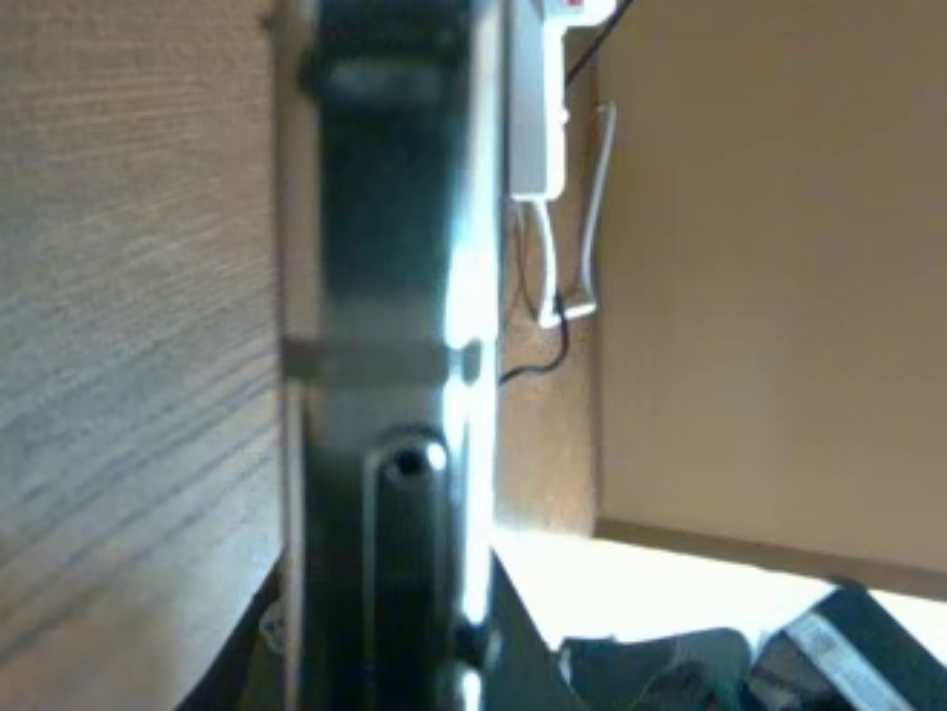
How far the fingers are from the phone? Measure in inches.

2

